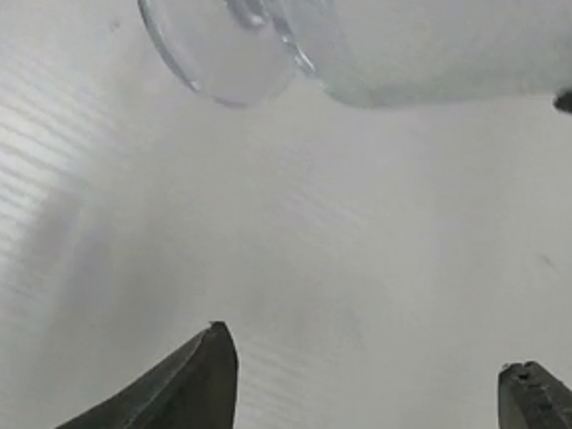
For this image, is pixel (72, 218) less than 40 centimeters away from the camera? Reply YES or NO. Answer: YES.
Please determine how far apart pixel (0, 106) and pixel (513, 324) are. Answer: 24.3 centimeters.
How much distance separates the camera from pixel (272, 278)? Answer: 32.7 centimeters.
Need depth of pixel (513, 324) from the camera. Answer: 37.4 centimeters.
